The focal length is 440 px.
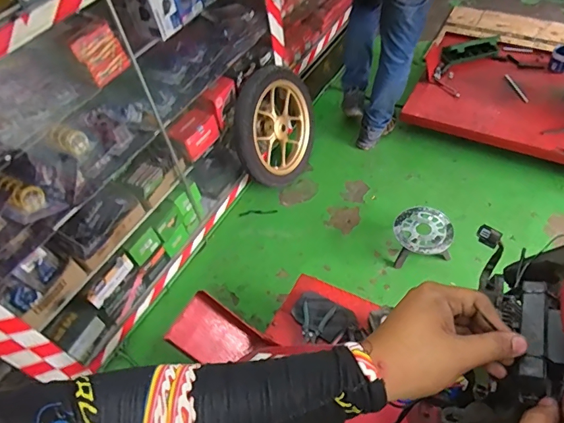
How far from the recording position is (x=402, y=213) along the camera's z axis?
1.64m

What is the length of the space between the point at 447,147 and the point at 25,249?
5.589 feet

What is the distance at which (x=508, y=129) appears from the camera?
1.88 meters

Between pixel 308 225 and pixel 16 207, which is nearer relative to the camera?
pixel 16 207

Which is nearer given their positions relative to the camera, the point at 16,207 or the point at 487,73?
the point at 16,207

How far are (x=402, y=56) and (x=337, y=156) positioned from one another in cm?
54.8

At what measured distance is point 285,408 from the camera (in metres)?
0.32

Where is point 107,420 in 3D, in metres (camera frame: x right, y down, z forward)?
(-0.122, 0.147, 0.317)

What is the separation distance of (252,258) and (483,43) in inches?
65.06

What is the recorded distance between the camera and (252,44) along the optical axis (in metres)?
1.75

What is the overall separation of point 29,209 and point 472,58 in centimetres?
208.9

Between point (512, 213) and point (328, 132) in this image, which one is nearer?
point (512, 213)

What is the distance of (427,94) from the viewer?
2.07m

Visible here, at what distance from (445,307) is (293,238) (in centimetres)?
142.7

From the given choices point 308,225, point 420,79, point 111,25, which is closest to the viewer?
point 111,25

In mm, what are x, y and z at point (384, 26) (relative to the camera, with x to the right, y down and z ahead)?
(412, -745, 1719)

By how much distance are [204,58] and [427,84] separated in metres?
1.13

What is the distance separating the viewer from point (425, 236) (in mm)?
1568

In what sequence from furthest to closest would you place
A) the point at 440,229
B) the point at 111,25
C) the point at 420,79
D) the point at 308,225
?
1. the point at 420,79
2. the point at 308,225
3. the point at 440,229
4. the point at 111,25

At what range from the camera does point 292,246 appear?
1.74 metres

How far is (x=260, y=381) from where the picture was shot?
0.34 meters

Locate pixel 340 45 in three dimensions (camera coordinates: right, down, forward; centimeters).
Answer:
(31.4, -88.6, 230.8)

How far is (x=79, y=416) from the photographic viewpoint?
12.49 inches
